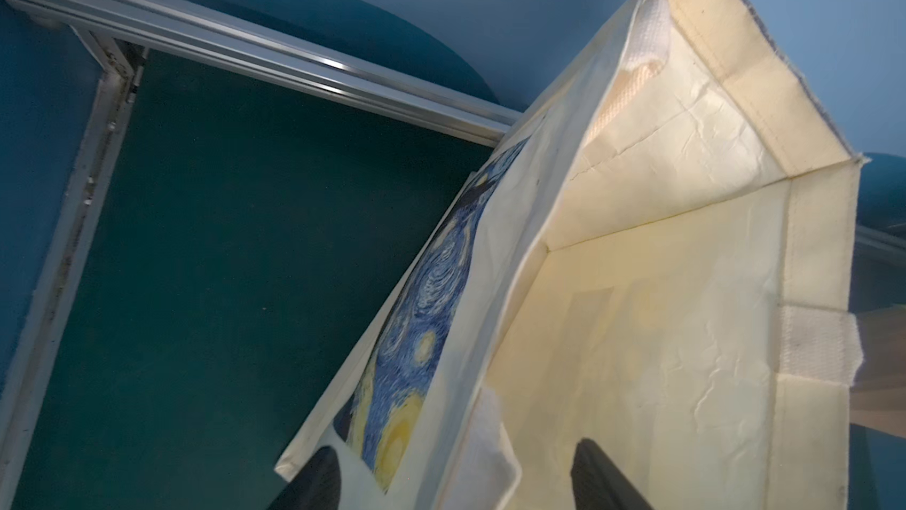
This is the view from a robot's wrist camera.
Is the gripper currently to the right of the bag at x=627, y=279, so that it must move left? Return a boolean.
Answer: False
What advance is still needed to bring the fingertips level with the bag at x=627, y=279, in mm? Tell me briefly.
Answer: 205 millimeters more.
